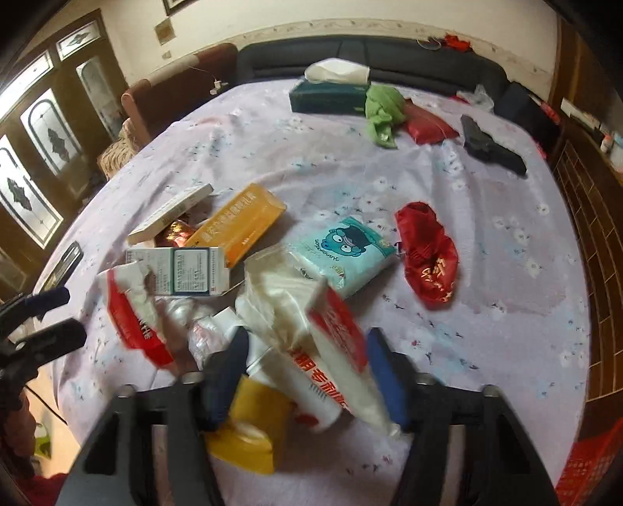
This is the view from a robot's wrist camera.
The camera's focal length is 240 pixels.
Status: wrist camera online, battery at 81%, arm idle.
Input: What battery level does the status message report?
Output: The status message reports a battery level of 81%.
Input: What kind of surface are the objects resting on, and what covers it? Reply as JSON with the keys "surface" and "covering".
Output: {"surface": "table", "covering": "pale floral tablecloth"}
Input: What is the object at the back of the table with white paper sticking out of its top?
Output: A tissue box
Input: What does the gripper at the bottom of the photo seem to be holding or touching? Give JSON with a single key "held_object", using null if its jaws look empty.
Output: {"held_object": "crumpled white and red plastic packaging"}
Input: What depth would a depth sensor at the camera report for the crumpled green cloth at (384,107)?
Output: approximately 28.7 cm
Input: Depth to the dark green tissue box at (327,97), please.
Output: approximately 33.5 cm
Input: Is the crinkled red foil wrapper at (428,257) in excess of 7.8 cm from the lens? True or false?
Output: true
